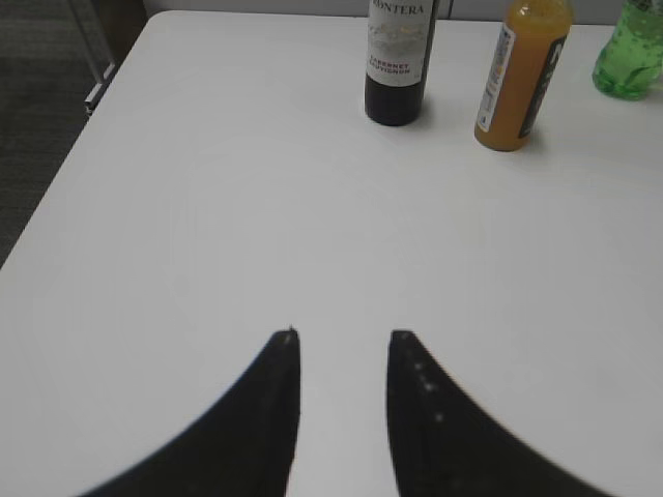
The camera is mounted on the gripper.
How far forward until the jaws are level with the juice bottle near (537, 25)?
(A) 8 cm (B) 16 cm (C) 31 cm
C
does the tool need to go right to center on the juice bottle near (537, 25)
(A) Yes (B) No
A
